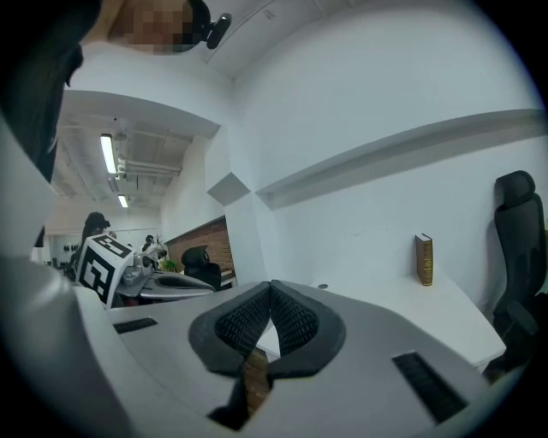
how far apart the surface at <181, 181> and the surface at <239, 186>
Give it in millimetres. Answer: about 2238 millimetres
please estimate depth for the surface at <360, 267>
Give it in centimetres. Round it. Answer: about 66 centimetres
